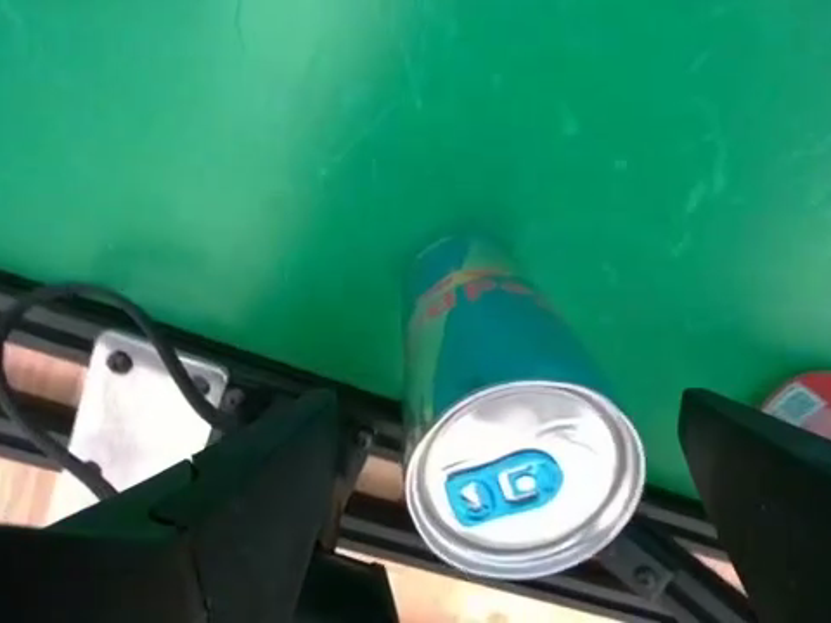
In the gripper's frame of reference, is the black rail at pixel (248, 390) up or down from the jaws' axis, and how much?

Down by 5.1 centimeters.

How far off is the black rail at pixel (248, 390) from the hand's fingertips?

15.4 centimeters.

